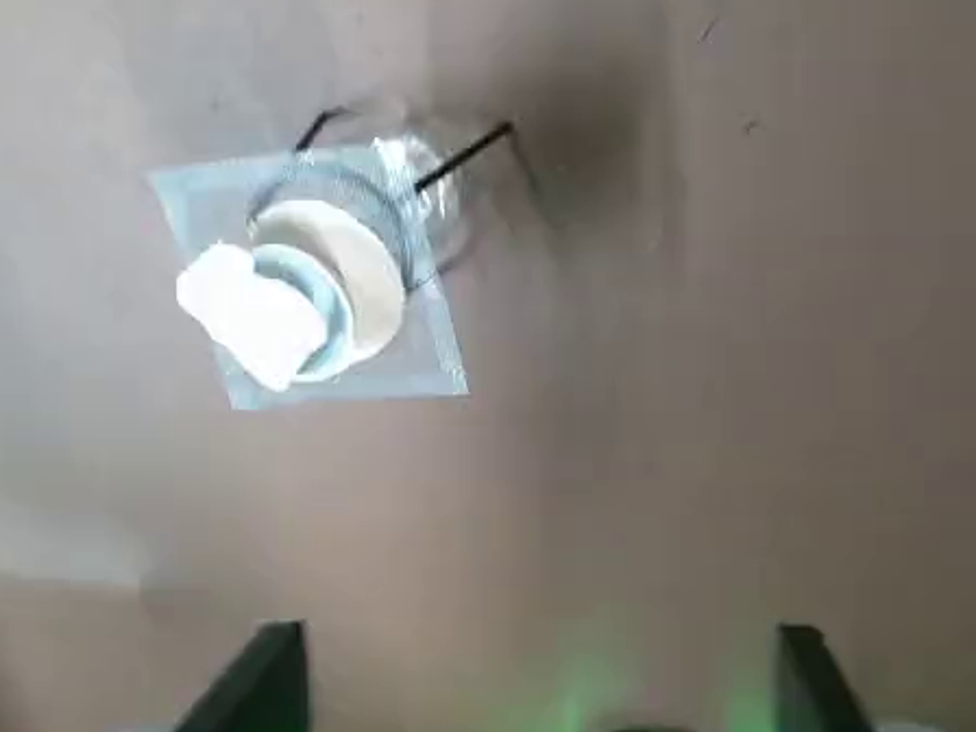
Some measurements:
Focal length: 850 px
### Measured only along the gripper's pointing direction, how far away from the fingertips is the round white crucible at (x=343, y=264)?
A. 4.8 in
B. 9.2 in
B

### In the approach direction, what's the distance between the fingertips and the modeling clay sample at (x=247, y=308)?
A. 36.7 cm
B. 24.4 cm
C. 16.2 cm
B

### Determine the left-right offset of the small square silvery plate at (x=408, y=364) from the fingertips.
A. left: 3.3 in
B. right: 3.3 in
A

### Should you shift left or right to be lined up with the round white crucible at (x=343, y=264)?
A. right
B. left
B

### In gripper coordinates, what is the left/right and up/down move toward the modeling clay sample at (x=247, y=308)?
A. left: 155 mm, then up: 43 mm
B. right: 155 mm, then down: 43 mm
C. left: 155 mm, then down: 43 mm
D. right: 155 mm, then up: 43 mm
A

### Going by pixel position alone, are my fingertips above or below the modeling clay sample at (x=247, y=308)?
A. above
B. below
B

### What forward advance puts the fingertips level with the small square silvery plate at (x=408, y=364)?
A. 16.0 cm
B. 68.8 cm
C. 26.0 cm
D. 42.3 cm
C

